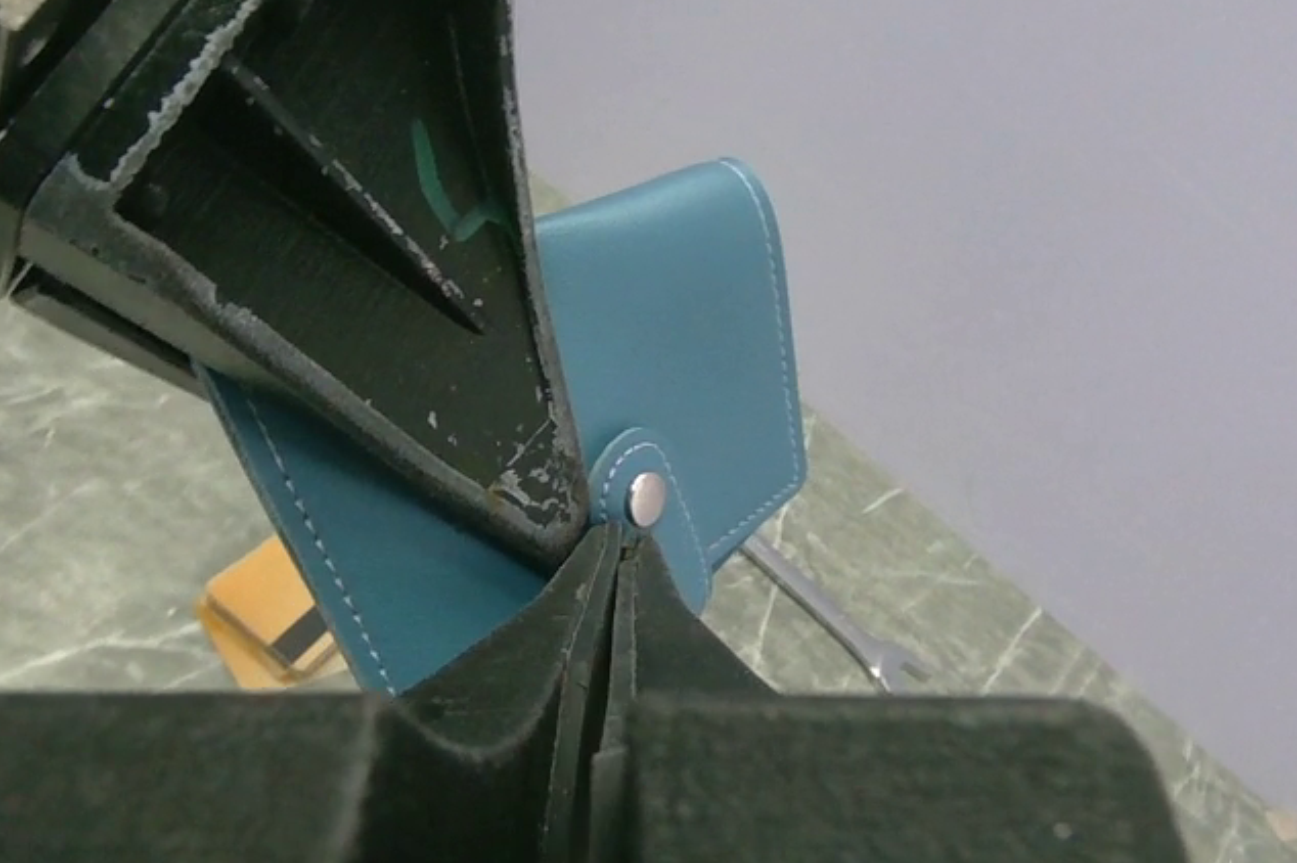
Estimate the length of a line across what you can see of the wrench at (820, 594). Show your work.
Actual span ≈ 12.1 cm
Opposite edges: (770, 544), (903, 677)
Apparent span = √((903 - 770)² + (677 - 544)²) = 188 px
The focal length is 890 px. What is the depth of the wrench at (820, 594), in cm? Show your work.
Depth = focal length · actual span / apparent span = 890 · 12.1 / 188 = 57.3 cm
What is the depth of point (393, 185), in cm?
11.6
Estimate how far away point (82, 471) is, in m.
0.392
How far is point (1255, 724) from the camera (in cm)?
68.7
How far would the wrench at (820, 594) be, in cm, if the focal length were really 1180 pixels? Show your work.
Depth = focal length · actual span / apparent span = 1180 · 12.1 / 188 = 75.9 cm
